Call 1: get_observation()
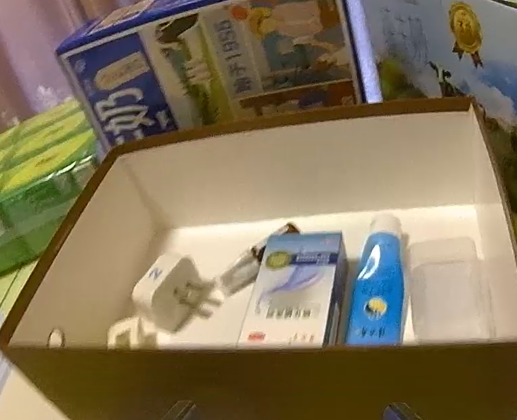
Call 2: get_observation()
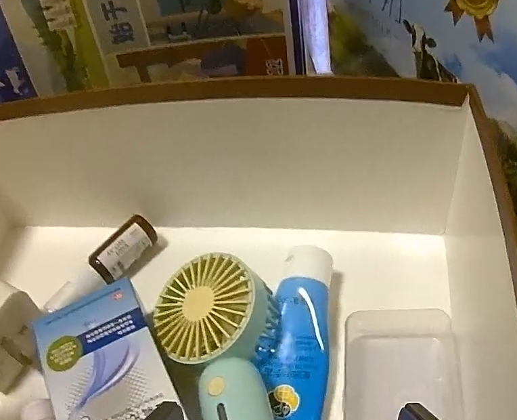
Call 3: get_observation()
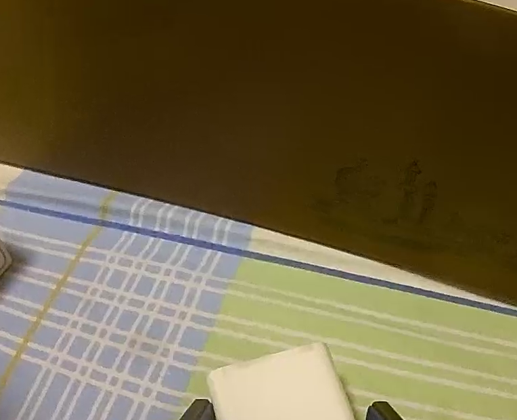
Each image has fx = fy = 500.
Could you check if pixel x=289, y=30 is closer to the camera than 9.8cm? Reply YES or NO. NO
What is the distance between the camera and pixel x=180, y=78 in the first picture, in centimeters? approximately 47.6cm
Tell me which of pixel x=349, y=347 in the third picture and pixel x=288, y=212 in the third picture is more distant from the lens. pixel x=288, y=212 in the third picture
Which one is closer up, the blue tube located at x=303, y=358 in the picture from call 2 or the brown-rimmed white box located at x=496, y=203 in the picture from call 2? the brown-rimmed white box
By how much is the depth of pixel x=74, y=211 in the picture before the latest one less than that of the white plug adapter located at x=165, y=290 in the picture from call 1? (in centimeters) 6.0cm
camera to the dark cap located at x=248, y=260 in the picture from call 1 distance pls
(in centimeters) approximately 44.9cm
